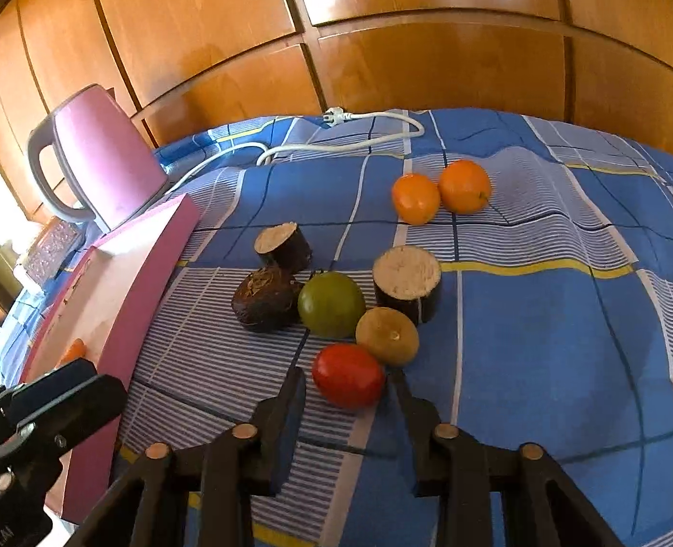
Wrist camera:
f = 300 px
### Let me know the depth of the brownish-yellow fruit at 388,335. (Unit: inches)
about 4.7 in

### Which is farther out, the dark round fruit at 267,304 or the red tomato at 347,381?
the dark round fruit

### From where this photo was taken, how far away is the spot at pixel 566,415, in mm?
about 86 mm

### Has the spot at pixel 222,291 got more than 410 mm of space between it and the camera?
no

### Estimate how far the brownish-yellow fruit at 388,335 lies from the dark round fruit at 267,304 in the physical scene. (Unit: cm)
about 6.7 cm

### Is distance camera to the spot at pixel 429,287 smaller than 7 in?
yes

